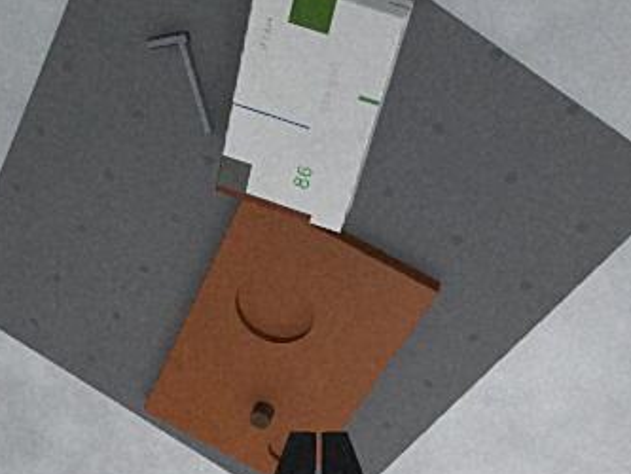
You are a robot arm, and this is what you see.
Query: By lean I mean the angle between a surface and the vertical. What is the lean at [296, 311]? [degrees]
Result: 90
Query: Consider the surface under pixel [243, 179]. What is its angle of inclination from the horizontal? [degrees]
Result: 0
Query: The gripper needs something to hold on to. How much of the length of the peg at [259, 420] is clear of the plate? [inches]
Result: 0.4
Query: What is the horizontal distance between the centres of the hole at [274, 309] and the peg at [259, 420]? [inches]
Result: 2.8
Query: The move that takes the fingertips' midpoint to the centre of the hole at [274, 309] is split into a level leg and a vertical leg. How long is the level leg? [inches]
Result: 6.3
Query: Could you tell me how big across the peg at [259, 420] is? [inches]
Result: 0.5
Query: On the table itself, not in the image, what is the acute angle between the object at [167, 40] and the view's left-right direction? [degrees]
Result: 77
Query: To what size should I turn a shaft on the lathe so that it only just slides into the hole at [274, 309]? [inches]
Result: 1.7
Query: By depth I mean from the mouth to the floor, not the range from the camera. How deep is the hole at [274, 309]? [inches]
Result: 0.2
